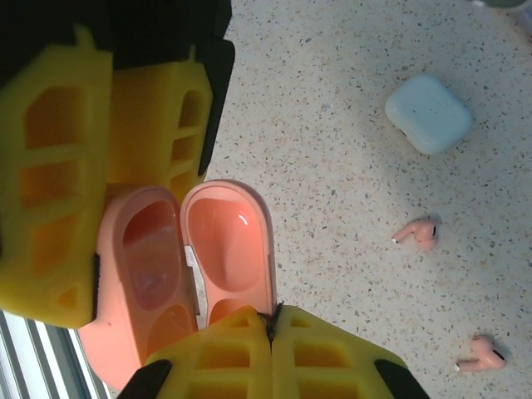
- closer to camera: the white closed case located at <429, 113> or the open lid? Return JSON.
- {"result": "open lid"}
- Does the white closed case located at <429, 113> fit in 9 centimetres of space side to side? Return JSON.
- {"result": true}
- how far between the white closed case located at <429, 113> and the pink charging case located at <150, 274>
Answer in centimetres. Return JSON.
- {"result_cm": 23.3}
